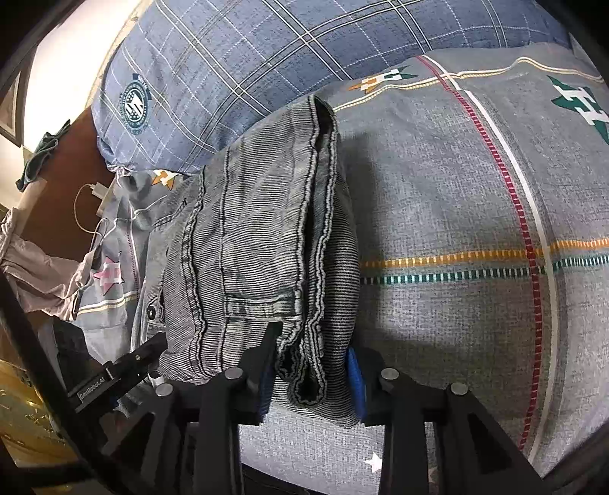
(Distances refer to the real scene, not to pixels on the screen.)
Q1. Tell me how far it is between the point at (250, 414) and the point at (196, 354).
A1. 3 inches

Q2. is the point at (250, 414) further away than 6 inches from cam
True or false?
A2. False

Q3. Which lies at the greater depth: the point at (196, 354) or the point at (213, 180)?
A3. The point at (213, 180)

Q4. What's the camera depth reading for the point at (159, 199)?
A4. 18 inches

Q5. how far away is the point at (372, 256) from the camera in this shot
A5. 5 inches

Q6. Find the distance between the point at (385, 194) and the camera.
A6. 6 inches

